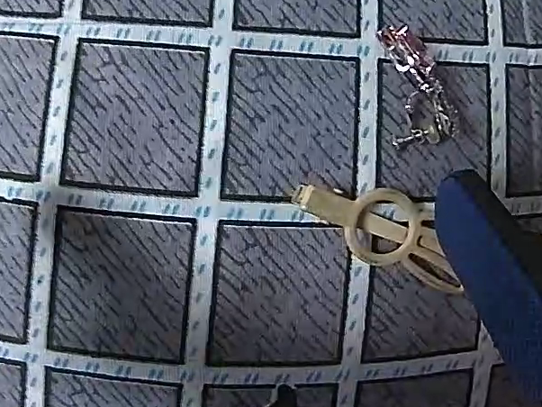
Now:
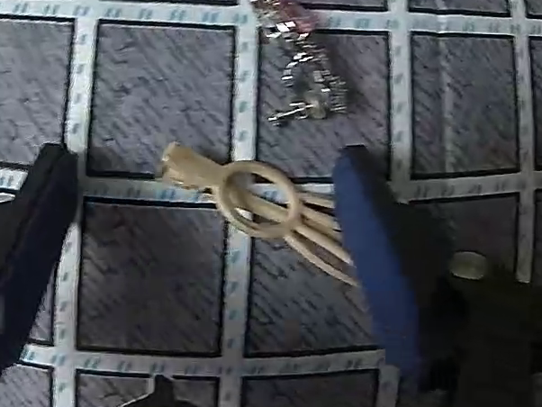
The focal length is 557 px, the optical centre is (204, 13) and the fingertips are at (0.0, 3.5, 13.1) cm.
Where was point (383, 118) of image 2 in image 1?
[484, 142]
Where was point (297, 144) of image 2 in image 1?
[413, 167]
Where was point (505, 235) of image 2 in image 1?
out of view
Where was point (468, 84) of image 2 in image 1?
out of view
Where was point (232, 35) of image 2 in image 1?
[356, 66]
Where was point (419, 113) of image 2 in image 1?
[513, 138]
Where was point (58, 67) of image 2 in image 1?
[193, 94]
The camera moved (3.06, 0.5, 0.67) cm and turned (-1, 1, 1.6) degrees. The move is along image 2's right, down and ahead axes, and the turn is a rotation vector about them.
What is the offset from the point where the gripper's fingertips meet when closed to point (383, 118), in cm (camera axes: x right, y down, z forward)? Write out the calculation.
Same point in image 1: (484, 142)
Lens distortion: too large to triangulate
Estimated depth ~ 13.0 cm
Right of the camera ~ 4.4 cm
Down from the camera ~ 2.6 cm
Offset = (right, down, depth) - fingertips = (4.4, 2.6, 13.0) - (0.0, 3.5, 13.1) = (4.4, -0.9, -0.1) cm
Would the fingertips close on that exact spot? maybe
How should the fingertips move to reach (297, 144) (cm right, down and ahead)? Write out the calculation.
Same point in image 1: (413, 167)
Lens distortion: too large to triangulate
Estimated depth ~ 12.8 cm
Right of the camera = (x - centre x) * depth / focal length = (297 - 204) * 12.8 / 557 = 2.1 cm
Down from the camera = (y - centre y) * depth / focal length = (144 - 13) * 12.8 / 557 = 3.0 cm
Offset = (right, down, depth) - fingertips = (2.1, 3.0, 12.8) - (0.0, 3.5, 13.1) = (2.1, -0.5, -0.3) cm
Would the fingertips close on that exact spot? maybe
